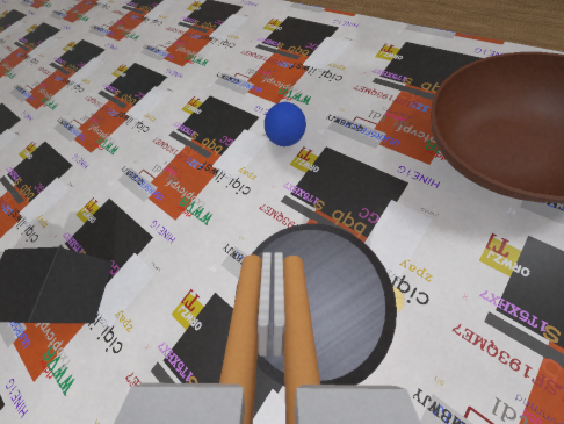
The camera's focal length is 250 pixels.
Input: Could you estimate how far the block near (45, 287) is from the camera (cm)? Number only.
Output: 19.0
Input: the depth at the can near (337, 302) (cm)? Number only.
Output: 7.7
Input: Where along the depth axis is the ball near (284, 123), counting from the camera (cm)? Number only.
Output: 23.7
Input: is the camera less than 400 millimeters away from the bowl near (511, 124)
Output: yes
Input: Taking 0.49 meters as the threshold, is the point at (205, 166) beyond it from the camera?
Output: no
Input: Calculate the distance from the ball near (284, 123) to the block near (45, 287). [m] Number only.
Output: 0.241
